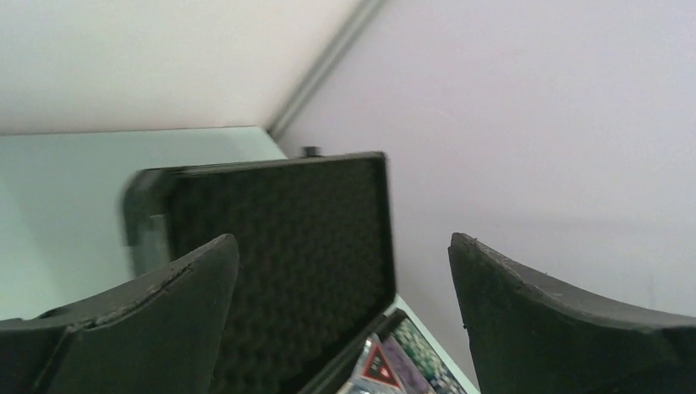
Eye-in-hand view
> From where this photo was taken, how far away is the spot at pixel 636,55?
0.460 meters
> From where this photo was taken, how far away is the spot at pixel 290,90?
0.663 meters
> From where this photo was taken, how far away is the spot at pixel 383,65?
0.609 meters
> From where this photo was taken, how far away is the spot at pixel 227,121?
0.604 meters
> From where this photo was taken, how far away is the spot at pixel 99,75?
0.376 meters
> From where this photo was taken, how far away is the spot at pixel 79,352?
0.061 meters
